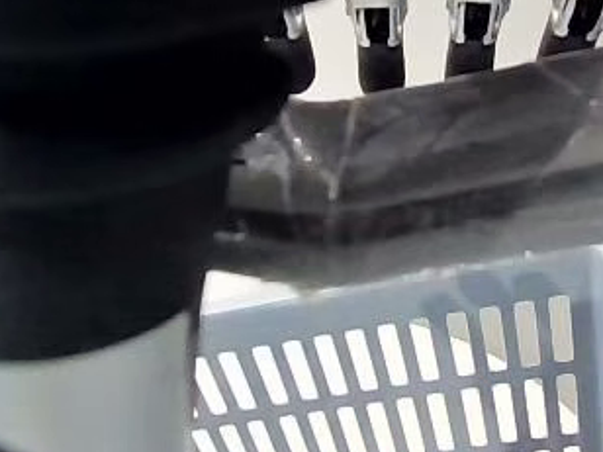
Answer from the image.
depth of pixel [464, 310]
Use inches.
~11 inches

Looking at this photo, is pixel [302, 411] farther from the camera than pixel [149, 447]? Yes or no?
Yes

How far away from the viewer does pixel [412, 427] sit? Use inches.
~12 inches

Is pixel [449, 370] or is pixel [414, 249] the farther one from the camera?
Pixel [449, 370]

